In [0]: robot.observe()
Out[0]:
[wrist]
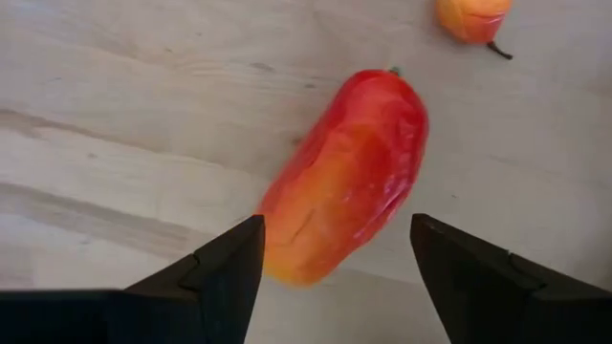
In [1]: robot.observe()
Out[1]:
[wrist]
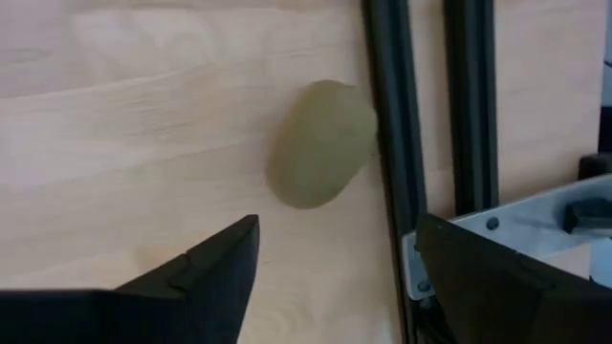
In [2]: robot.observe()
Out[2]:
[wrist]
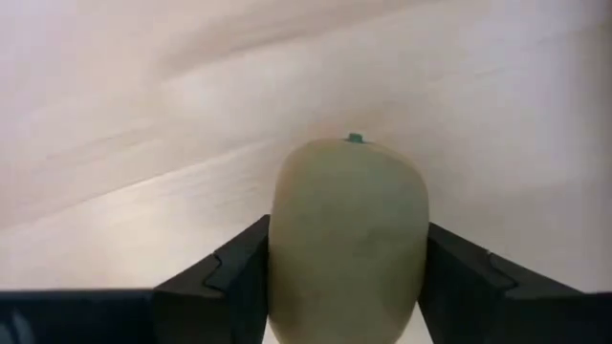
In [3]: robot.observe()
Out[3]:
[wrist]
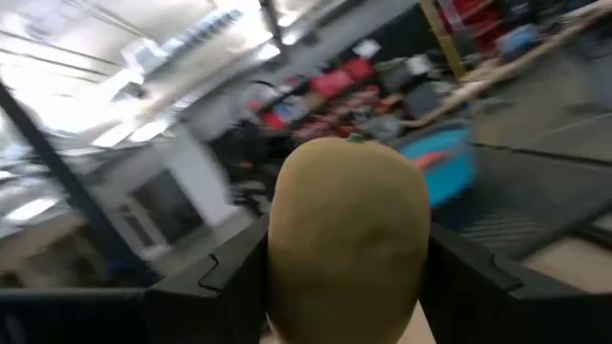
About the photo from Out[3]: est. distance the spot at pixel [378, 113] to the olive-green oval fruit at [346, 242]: 221.5 cm
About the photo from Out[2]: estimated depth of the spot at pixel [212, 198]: 13.8 cm
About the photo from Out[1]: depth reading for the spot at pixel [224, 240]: 8.2 cm
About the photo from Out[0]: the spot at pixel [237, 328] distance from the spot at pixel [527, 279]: 6.7 cm
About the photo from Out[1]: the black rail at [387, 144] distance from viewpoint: 20.4 cm
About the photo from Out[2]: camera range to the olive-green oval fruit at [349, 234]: 8.3 cm
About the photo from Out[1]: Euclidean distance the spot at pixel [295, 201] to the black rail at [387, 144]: 7.1 cm
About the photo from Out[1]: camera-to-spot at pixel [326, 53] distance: 19.1 cm
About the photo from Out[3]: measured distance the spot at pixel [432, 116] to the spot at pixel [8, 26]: 365.7 cm
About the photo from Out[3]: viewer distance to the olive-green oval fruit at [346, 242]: 8.2 cm
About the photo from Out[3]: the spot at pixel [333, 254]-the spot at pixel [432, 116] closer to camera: The spot at pixel [333, 254]
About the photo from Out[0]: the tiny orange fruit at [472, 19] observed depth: 14.5 cm
